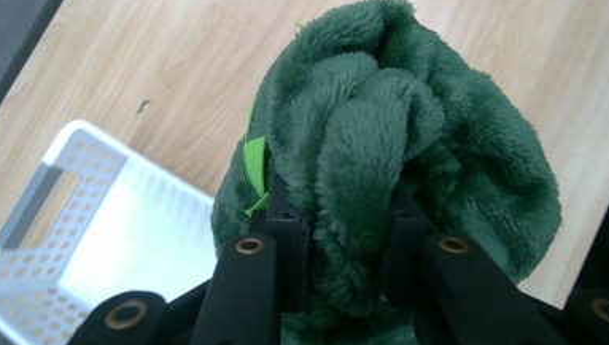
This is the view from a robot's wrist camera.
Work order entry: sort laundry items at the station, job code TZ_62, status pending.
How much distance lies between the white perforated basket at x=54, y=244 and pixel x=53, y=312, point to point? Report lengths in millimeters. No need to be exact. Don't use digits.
Sixty-one millimetres
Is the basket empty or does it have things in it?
The part of the basket in view looks empty.
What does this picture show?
It shows a robot gripper's black jaws pinching a fuzzy green item over a light wood surface, with a white plastic basket to the left.
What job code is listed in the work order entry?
The job code listed is TZ_62.
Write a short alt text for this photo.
A black gripper holds a bunched-up dark green fluffy cloth above a wooden surface beside a white basket.
